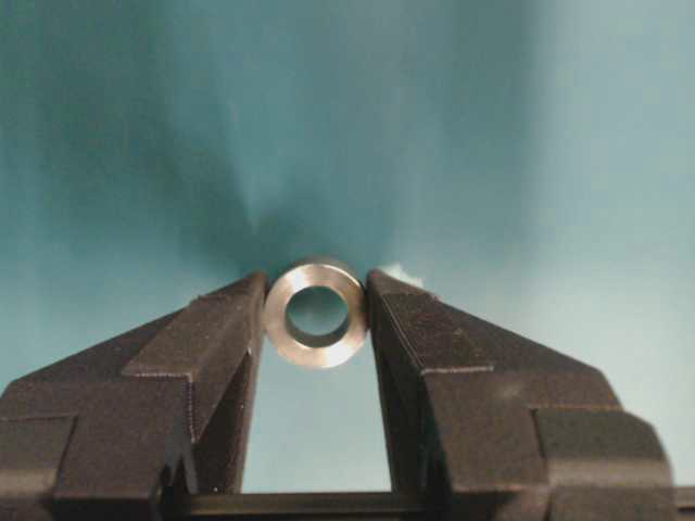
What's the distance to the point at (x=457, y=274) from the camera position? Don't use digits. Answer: six inches
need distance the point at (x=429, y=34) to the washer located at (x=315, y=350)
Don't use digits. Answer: three inches
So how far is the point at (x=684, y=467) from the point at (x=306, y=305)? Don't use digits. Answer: four inches
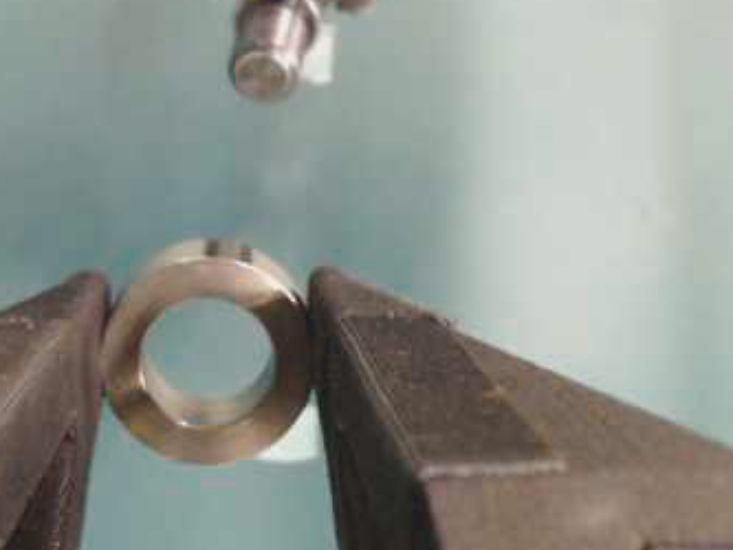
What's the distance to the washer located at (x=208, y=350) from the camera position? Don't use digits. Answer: eleven inches
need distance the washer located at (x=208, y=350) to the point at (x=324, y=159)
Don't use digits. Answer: two inches
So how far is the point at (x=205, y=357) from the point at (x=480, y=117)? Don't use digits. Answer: three inches
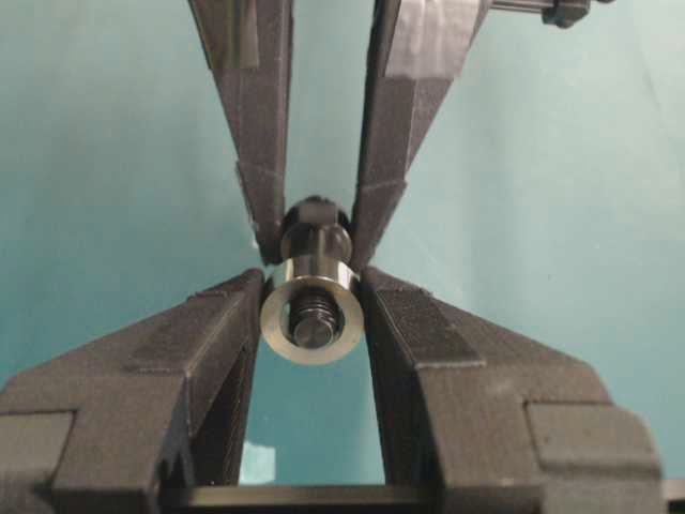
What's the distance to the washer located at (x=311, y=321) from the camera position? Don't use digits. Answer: six inches
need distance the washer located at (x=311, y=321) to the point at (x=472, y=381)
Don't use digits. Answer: three inches
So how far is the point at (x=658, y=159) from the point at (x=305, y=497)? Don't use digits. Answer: eleven inches
